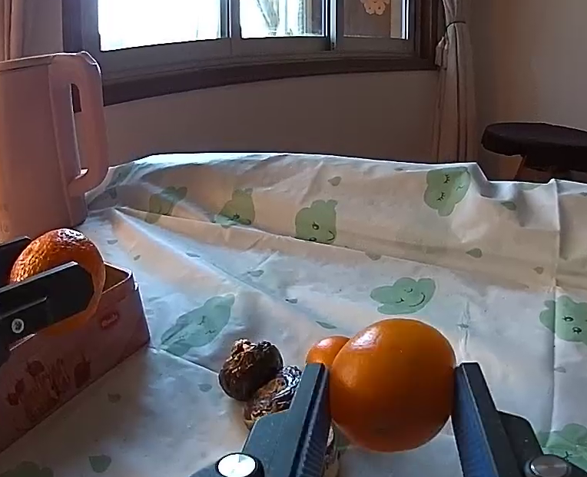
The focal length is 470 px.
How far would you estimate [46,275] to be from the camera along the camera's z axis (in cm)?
15.3

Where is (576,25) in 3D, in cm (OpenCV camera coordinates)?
(136.8, -110.8, 188.8)

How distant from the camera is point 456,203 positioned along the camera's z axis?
398 millimetres

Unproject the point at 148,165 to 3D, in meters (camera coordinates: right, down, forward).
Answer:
(-0.185, -0.091, 0.573)

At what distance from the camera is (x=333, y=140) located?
189.0 centimetres

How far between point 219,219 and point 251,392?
0.269 meters

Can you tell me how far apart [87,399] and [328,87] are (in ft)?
5.631

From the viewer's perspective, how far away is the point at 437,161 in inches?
92.16

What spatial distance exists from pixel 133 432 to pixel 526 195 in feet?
1.187

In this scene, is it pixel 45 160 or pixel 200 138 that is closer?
pixel 45 160

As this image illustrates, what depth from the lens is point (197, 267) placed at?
15.49 inches

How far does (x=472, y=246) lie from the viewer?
1.212 ft

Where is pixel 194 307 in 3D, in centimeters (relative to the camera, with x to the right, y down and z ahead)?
(-7.5, 5.0, 34.4)

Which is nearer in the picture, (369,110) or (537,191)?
(537,191)

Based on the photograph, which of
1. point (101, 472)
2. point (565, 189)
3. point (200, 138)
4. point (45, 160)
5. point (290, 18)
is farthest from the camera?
point (290, 18)

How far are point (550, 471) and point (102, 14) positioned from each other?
4.925 feet

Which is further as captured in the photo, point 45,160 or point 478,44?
point 478,44

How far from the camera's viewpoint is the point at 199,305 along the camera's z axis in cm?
34.5

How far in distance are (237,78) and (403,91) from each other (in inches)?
36.88

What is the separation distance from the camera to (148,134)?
135.7cm

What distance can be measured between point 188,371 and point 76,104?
41.6 centimetres

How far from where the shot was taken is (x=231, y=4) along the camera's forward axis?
1.479 m

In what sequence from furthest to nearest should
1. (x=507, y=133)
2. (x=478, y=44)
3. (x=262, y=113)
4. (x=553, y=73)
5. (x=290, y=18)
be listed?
(x=478, y=44), (x=553, y=73), (x=507, y=133), (x=290, y=18), (x=262, y=113)
